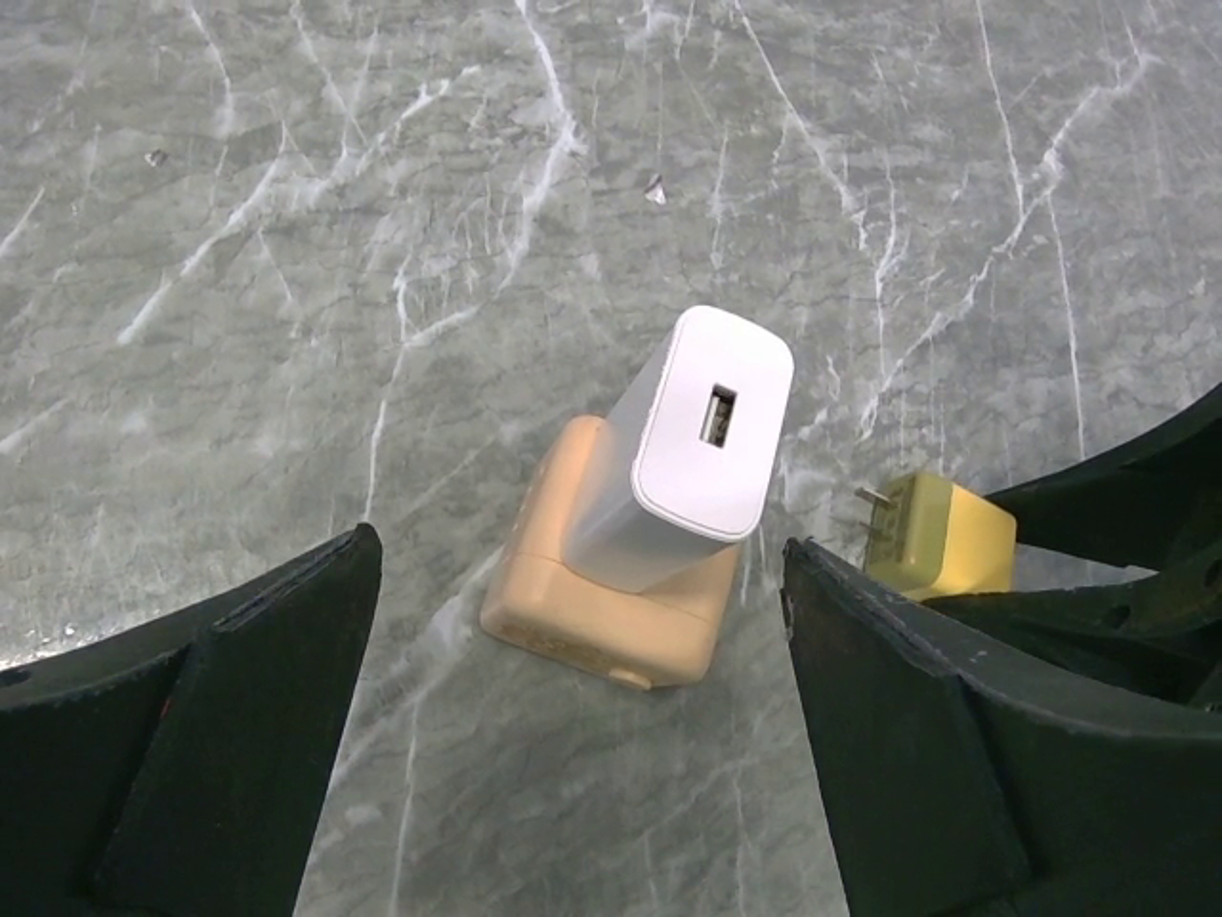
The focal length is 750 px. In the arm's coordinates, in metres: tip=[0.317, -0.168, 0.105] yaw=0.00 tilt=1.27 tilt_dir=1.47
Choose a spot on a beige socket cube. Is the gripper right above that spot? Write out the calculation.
Beige socket cube: at (652, 639)
Spot straight below the gripper: (538, 587)
Offset right in the image: about 0.030 m
Offset up in the image: about -0.011 m
Image right, in the arm's axes = (cos(yaw), sin(yaw)) = (cos(0.00), sin(0.00)) = (1.000, 0.000)
Image up, in the arm's axes = (-sin(yaw), cos(yaw)) = (0.000, 1.000)
Move = offset right * image right + offset up * image up = 0.030 * (1.000, 0.000) + (-0.011) * (0.000, 1.000) = (0.030, -0.011) m
New position = tip + move = (0.317, -0.168) + (0.030, -0.011) = (0.347, -0.179) m
Distance to move = sqrt(0.030^2 + (-0.011)^2) = 0.032 m
Lined up (within 0.02 m)? 0.032 >= 0.02, so no
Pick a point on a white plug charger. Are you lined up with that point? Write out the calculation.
White plug charger: at (684, 449)
Spot straight below the gripper: (538, 587)
Offset right in the image: about 0.013 m
Offset up in the image: about 0.014 m
Image right, in the arm's axes = (cos(yaw), sin(yaw)) = (cos(0.00), sin(0.00)) = (1.000, 0.000)
Image up, in the arm's axes = (-sin(yaw), cos(yaw)) = (0.000, 1.000)
Move = offset right * image right + offset up * image up = 0.013 * (1.000, 0.000) + 0.014 * (0.000, 1.000) = (0.013, 0.014) m
New position = tip + move = (0.317, -0.168) + (0.013, 0.014) = (0.330, -0.154) m
Distance to move = sqrt(0.013^2 + 0.014^2) = 0.019 m
Lined up (within 0.02 m)? 0.019 < 0.02, so yes
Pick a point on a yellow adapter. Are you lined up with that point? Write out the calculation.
Yellow adapter: at (940, 539)
Spot straight below the gripper: (538, 587)
Offset right in the image: about 0.146 m
Offset up in the image: about 0.032 m
Image right, in the arm's axes = (cos(yaw), sin(yaw)) = (cos(0.00), sin(0.00)) = (1.000, 0.000)
Image up, in the arm's axes = (-sin(yaw), cos(yaw)) = (0.000, 1.000)
Move = offset right * image right + offset up * image up = 0.146 * (1.000, 0.000) + 0.032 * (0.000, 1.000) = (0.146, 0.032) m
New position = tip + move = (0.317, -0.168) + (0.146, 0.032) = (0.463, -0.136) m
Distance to move = sqrt(0.146^2 + 0.032^2) = 0.149 m
Lined up (within 0.02 m)? 0.149 >= 0.02, so no
